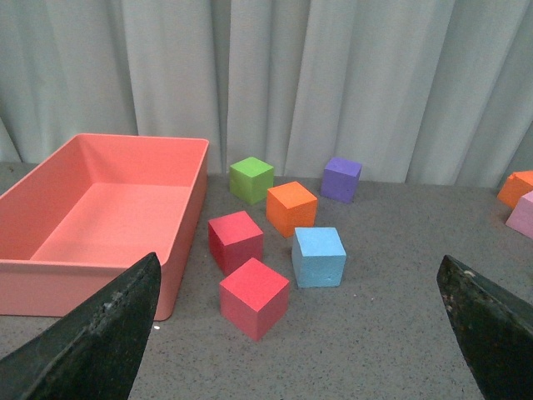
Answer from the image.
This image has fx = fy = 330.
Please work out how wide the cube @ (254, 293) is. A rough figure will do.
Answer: About 3 inches, judging by the image.
